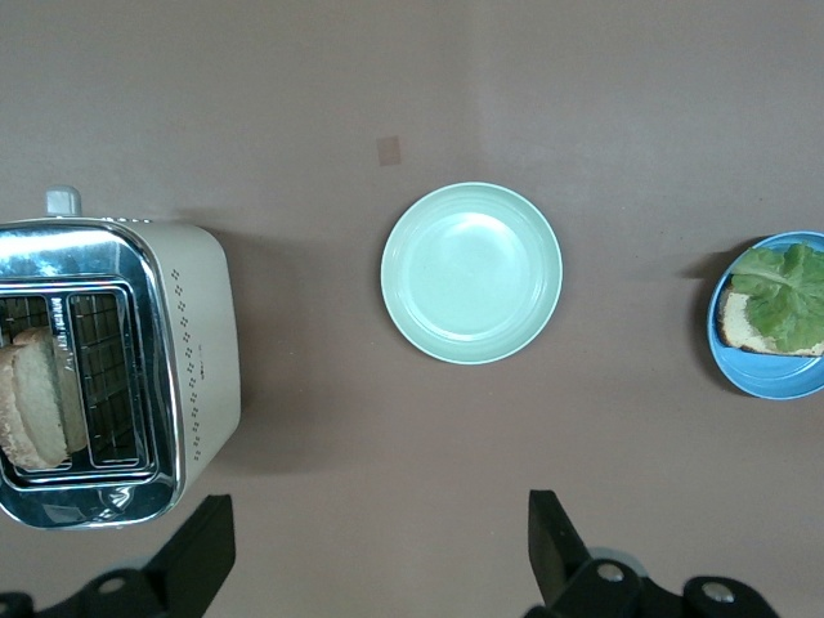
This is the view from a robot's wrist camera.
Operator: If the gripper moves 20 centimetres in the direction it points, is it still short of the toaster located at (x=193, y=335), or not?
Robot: Yes
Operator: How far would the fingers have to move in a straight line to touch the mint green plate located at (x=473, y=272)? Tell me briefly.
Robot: The fingertips are 41.9 centimetres from the mint green plate.
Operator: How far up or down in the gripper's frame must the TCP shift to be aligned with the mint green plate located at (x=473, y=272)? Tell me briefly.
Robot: It's 7.4 centimetres up in the gripper's frame.
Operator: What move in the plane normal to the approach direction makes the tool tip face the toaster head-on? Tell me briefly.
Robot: Shift it 18.1 centimetres to the left and 2.1 centimetres up.
